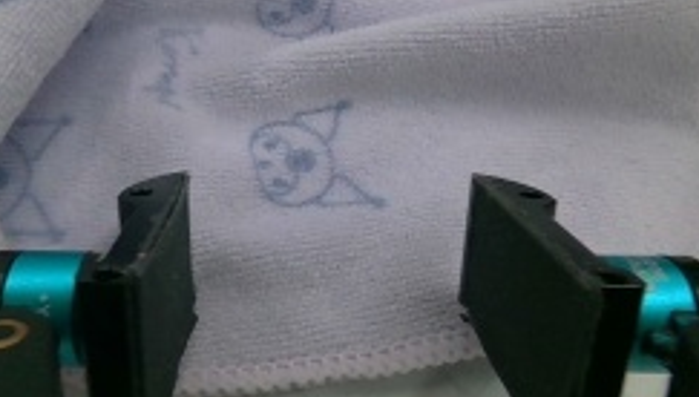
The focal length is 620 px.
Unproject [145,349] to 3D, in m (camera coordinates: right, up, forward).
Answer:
(-0.024, -0.018, 0.070)

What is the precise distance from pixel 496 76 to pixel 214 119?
0.216 feet

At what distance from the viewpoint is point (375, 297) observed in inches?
4.56

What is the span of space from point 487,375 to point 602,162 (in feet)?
0.208

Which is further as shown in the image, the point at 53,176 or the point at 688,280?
the point at 53,176

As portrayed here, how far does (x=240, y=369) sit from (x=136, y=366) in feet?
0.112

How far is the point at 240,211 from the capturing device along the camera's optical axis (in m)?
0.105

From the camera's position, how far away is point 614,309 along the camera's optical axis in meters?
0.071

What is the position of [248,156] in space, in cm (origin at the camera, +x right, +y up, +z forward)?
(-1.9, 0.8, 11.7)

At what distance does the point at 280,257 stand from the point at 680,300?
5.9 centimetres

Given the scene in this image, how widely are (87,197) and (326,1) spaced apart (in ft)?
0.259

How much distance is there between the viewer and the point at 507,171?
0.130m

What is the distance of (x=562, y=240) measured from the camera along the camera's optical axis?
0.270 ft

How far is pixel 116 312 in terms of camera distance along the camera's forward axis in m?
0.068

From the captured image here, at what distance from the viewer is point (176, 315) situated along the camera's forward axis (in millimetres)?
81

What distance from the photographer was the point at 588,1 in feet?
0.481

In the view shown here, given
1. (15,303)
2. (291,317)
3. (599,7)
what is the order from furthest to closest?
1. (599,7)
2. (291,317)
3. (15,303)

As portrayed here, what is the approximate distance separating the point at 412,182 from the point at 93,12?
82mm

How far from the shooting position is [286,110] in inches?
5.04

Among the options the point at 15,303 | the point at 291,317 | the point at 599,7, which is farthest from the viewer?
the point at 599,7

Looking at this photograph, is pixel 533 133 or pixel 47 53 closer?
pixel 47 53

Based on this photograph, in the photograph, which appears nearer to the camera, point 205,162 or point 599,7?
point 205,162

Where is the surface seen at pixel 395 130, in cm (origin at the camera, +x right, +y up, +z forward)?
(0.9, 1.4, 13.1)
